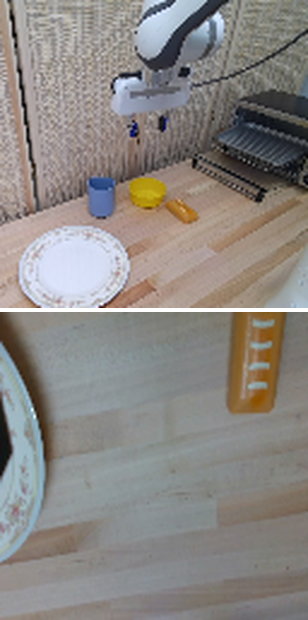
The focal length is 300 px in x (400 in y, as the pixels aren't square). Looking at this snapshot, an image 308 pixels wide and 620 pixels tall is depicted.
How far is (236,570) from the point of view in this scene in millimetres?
399

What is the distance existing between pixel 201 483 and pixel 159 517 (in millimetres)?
60

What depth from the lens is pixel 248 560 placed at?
1.292 ft

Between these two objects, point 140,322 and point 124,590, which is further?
point 124,590

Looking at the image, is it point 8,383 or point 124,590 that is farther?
point 124,590

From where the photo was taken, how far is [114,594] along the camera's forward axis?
41.3cm

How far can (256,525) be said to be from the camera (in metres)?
0.377

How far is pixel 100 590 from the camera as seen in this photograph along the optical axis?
0.410 metres

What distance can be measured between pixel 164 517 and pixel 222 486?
0.251 ft

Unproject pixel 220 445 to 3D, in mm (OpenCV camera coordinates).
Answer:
(75, -17, 342)

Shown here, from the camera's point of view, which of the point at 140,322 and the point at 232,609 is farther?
the point at 232,609

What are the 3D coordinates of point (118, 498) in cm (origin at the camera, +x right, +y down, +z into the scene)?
(-4.3, 3.0, 36.2)

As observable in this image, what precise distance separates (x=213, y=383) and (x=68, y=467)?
17.8 centimetres

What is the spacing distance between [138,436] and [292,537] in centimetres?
22.2

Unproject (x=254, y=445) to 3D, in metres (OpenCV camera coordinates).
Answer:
(0.114, -0.017, 0.342)

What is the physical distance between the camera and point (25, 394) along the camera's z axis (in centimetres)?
30.0

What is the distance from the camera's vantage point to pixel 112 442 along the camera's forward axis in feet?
1.106

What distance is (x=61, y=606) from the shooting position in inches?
16.46

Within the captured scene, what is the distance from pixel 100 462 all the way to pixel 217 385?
0.147 m

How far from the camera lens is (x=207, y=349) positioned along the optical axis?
30.5 centimetres

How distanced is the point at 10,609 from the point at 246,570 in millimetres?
327
